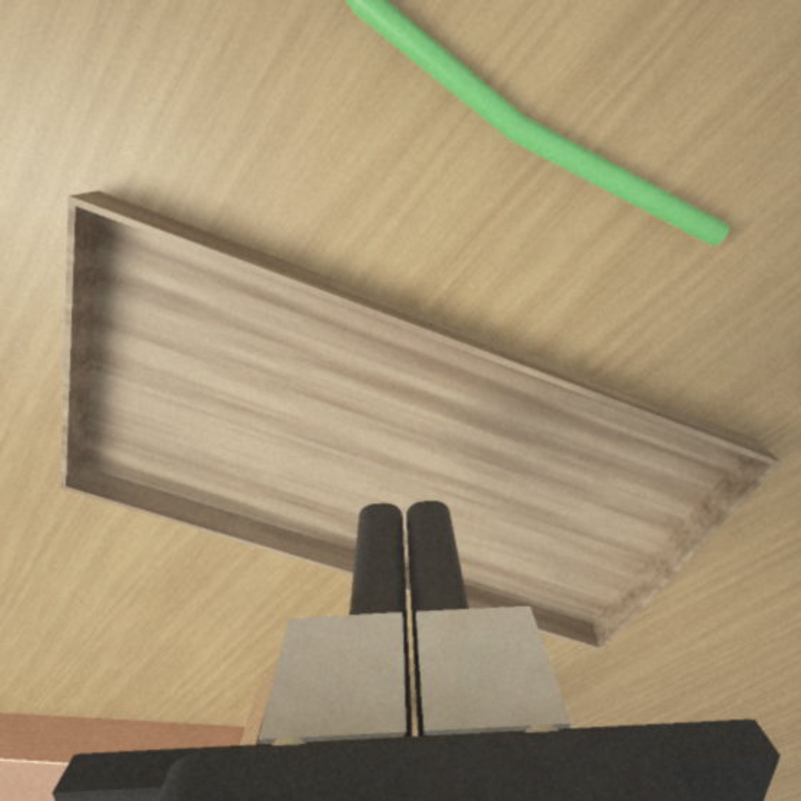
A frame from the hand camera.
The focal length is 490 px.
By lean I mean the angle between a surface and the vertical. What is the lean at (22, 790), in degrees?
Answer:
approx. 90°
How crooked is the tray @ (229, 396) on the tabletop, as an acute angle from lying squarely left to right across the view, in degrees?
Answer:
approx. 20°
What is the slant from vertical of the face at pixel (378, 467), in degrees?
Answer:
approx. 90°
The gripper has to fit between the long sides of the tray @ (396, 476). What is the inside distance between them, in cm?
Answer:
approx. 9.6 cm
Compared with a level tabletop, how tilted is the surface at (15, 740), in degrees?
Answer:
approx. 90°
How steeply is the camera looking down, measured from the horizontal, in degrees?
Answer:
approx. 61°
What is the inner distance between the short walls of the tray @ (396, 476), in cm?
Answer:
approx. 20.5 cm
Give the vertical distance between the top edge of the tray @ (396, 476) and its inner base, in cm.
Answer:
approx. 1.1 cm
